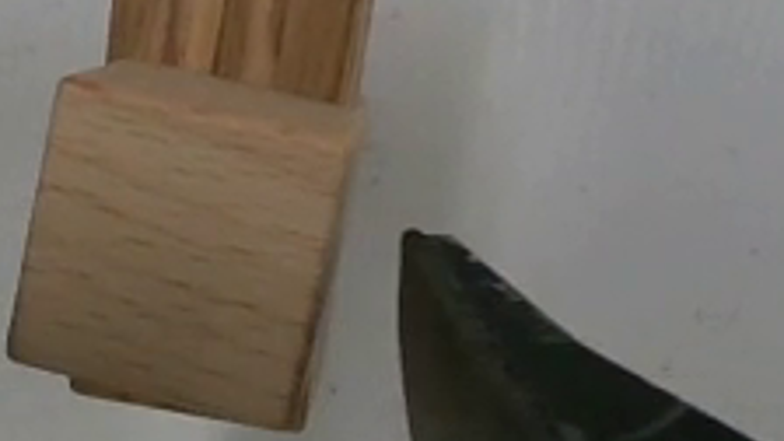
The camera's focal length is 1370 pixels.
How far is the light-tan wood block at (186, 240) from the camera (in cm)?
13.2
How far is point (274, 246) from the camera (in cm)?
13.0
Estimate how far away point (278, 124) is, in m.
0.130
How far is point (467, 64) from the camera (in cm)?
25.9
